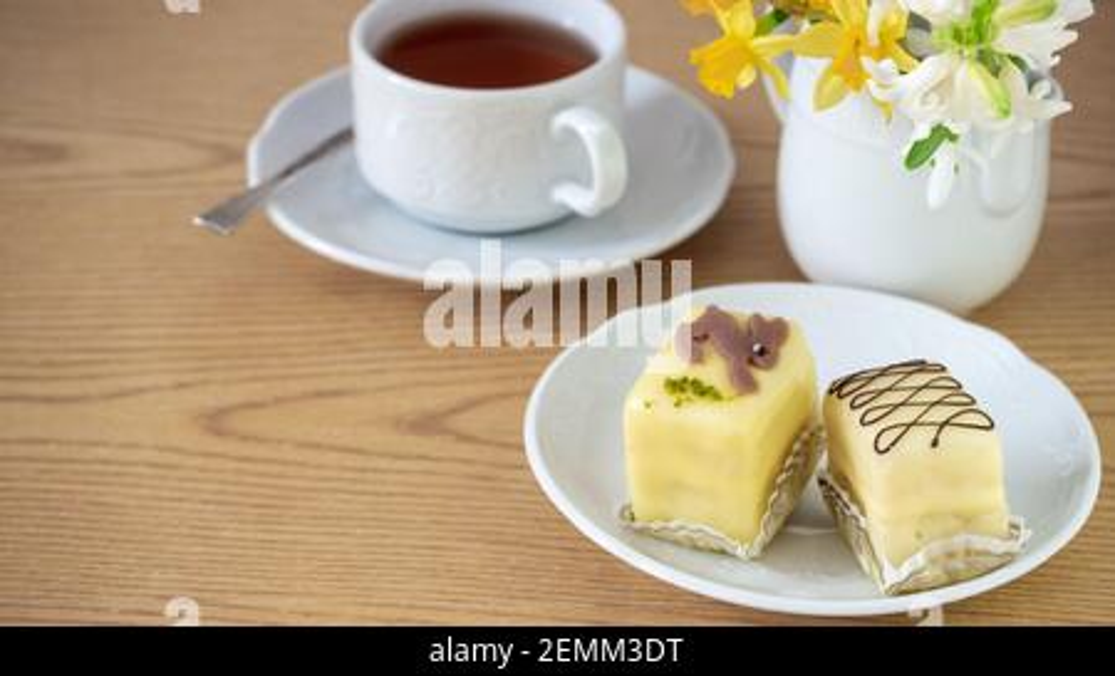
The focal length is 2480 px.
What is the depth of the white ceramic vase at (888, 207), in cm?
78.6
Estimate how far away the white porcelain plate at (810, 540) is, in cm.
73.2
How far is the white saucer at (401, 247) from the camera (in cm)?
85.2
